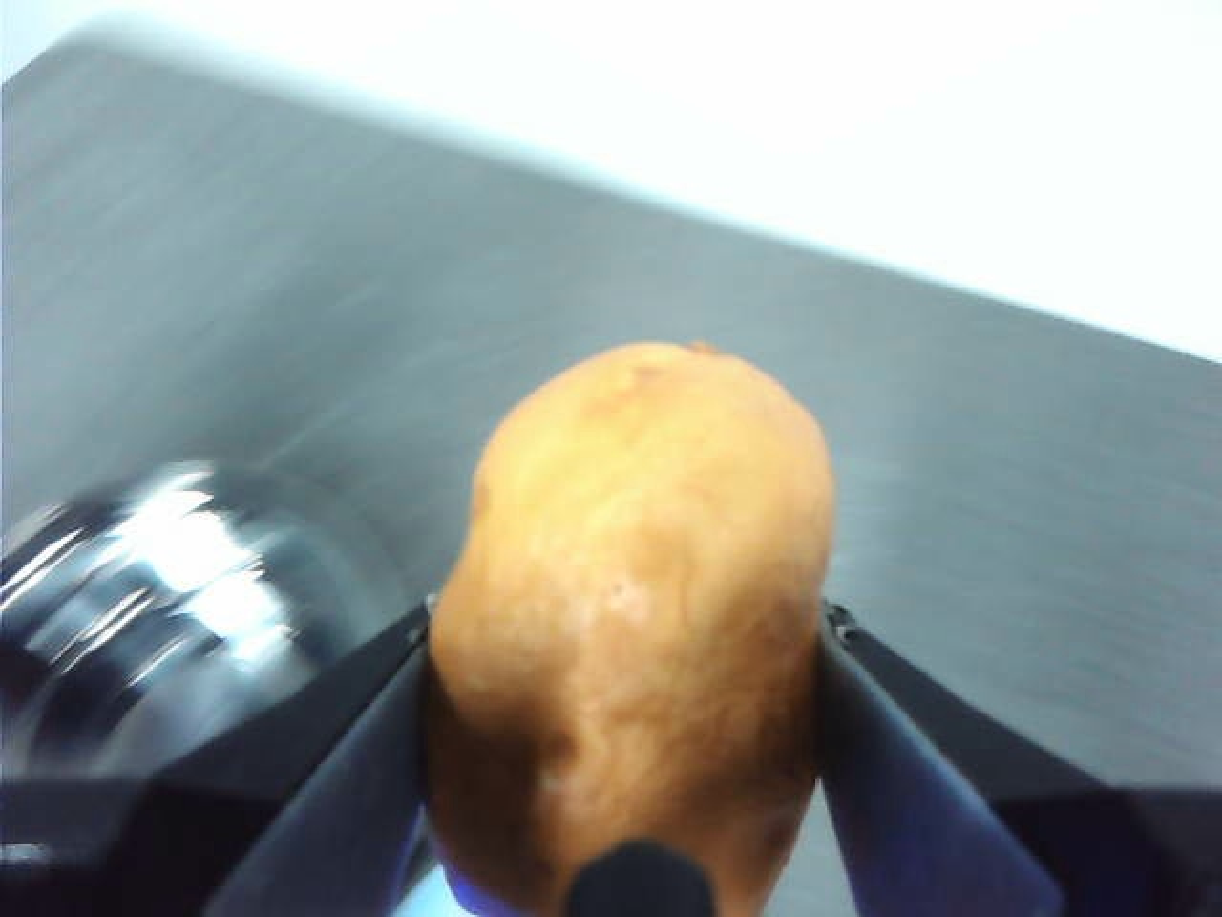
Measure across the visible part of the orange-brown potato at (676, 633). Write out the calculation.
True size: about 4.9 cm
Opposite edges: (435, 617), (814, 643)
Size in the image = sqrt((814 - 435)^2 + (643 - 617)^2) = 380 px
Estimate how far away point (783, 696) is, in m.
0.106
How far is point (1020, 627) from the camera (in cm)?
55.1
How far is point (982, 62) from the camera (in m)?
0.548
